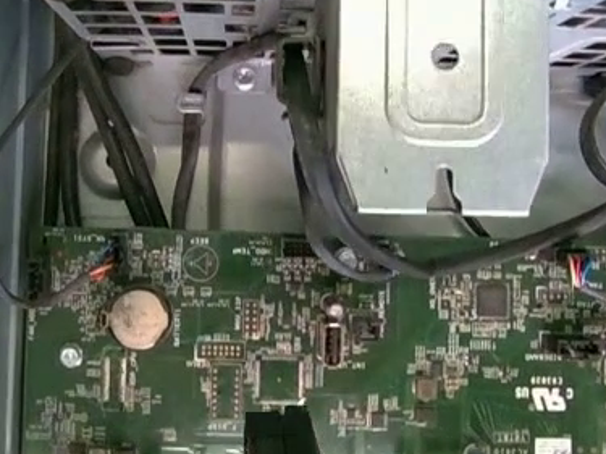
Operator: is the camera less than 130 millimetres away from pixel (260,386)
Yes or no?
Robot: No
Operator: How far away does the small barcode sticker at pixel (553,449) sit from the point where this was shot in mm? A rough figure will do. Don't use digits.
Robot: Two hundred thirty-nine millimetres
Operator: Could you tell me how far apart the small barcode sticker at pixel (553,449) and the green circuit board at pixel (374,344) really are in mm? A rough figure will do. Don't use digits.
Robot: Seventy-three millimetres
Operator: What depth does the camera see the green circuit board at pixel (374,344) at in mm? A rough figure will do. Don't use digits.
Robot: Two hundred thirty millimetres
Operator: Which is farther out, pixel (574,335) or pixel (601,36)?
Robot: Pixel (574,335)
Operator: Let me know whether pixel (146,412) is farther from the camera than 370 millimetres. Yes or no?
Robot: No
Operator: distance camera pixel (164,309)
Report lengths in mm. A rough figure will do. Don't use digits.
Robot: Two hundred sixteen millimetres
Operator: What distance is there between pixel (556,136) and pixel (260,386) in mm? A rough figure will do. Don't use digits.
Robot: One hundred forty-three millimetres
